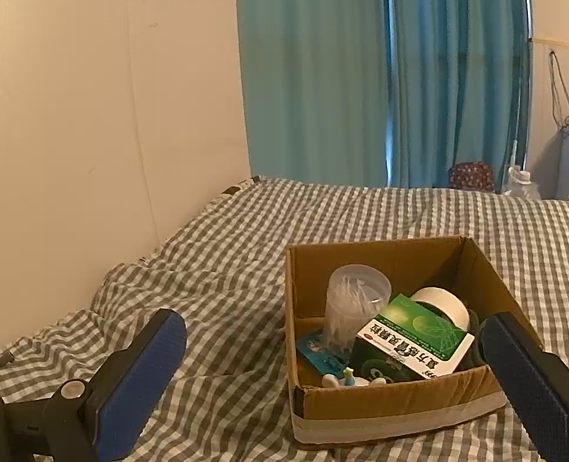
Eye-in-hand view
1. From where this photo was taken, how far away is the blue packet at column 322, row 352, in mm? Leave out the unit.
370
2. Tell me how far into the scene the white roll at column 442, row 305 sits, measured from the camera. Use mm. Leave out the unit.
319
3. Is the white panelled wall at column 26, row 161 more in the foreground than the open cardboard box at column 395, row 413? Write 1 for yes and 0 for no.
0
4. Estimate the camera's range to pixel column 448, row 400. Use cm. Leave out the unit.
24.3
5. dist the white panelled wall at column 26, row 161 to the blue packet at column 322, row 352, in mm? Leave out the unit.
441
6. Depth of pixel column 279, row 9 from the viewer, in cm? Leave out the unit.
95.5
